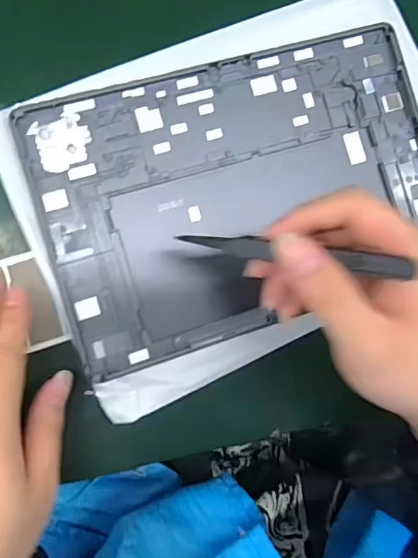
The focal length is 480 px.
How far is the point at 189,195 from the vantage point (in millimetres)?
292

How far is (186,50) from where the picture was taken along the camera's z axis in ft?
0.945

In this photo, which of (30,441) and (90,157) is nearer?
(30,441)

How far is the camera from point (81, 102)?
0.279 m

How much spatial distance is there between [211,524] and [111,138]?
0.768 ft

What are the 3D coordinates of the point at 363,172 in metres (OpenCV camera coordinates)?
(0.102, -0.072, 0.316)

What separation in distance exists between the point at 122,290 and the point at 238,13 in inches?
7.53

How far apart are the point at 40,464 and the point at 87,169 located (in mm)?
164

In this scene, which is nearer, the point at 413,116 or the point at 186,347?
the point at 186,347

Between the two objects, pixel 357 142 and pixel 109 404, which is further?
pixel 357 142

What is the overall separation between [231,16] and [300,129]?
0.278ft

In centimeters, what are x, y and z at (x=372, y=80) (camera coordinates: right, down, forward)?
(11.0, -13.4, 31.5)

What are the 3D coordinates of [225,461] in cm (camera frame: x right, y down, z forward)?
(1.3, 14.5, 39.3)

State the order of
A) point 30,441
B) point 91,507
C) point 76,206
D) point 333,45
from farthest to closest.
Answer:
point 91,507 → point 333,45 → point 76,206 → point 30,441

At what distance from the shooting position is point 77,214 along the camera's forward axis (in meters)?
0.279

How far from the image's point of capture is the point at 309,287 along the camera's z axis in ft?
0.678

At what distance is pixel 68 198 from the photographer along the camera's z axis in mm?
277

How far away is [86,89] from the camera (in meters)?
0.278

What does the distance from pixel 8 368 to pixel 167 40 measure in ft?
0.711

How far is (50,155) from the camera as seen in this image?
275mm

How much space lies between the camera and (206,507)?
0.294 meters

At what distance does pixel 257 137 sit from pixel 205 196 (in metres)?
0.052

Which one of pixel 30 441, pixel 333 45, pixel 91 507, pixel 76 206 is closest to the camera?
pixel 30 441
